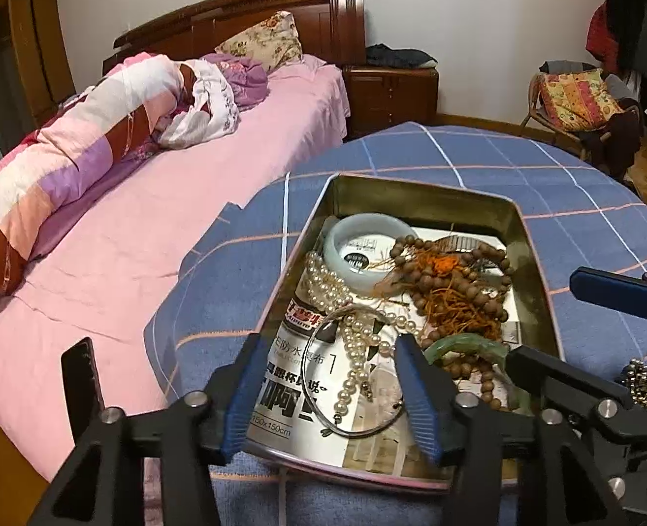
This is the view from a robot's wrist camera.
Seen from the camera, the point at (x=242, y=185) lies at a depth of 600 mm.
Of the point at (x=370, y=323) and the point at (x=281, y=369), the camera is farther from the point at (x=370, y=323).
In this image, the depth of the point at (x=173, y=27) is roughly 1410 mm.
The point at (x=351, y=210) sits 245 mm from the camera.
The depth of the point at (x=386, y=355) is 164 mm.
